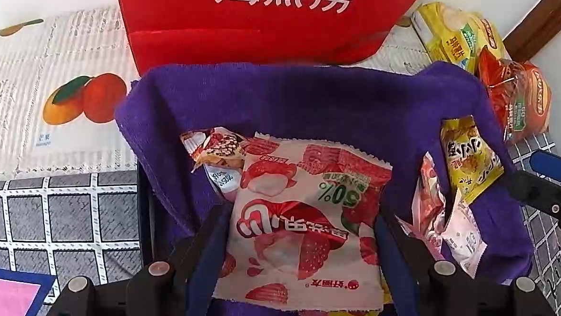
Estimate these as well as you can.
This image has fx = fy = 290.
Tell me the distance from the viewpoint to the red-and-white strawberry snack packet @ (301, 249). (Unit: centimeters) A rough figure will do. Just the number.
10
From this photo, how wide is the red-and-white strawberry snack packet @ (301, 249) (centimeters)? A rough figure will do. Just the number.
5
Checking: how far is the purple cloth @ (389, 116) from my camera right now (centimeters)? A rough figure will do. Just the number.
26
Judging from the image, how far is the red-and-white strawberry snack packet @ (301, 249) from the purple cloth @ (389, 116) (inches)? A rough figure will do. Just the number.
7
